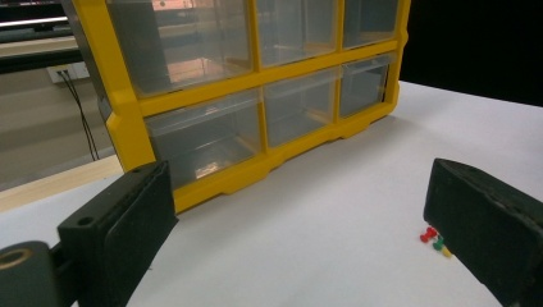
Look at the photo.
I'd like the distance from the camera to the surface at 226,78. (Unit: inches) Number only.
10.3
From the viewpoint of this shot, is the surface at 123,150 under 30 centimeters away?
Yes.
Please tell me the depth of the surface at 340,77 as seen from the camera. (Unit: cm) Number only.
34.2
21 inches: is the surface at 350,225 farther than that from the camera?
No.
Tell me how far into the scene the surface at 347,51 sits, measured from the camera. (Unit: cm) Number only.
34.5
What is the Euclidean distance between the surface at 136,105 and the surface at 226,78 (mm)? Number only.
86
